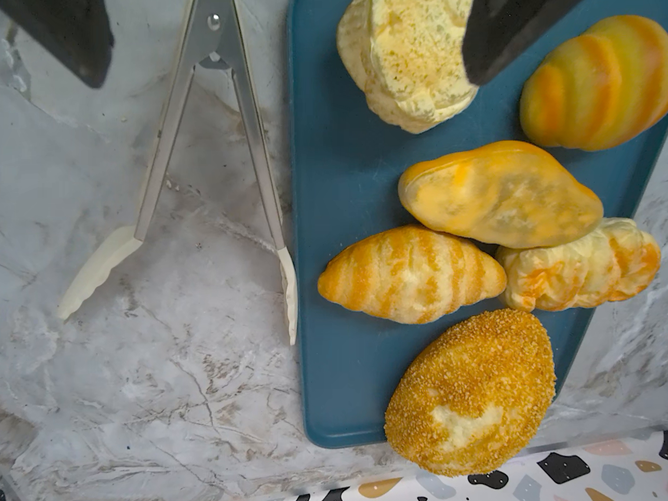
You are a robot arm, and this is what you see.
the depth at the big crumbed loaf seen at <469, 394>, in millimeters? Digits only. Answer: 282
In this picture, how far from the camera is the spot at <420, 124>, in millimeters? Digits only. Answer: 210
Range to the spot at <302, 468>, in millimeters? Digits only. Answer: 391
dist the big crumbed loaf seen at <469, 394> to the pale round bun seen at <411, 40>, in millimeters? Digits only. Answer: 226
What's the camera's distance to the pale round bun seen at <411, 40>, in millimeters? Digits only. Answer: 185
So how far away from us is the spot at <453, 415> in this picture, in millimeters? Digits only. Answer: 290
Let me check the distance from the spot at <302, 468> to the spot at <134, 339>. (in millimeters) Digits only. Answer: 235
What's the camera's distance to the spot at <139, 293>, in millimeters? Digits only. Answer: 262
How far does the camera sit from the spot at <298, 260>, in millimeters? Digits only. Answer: 272
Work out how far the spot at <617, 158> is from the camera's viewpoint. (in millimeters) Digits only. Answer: 307
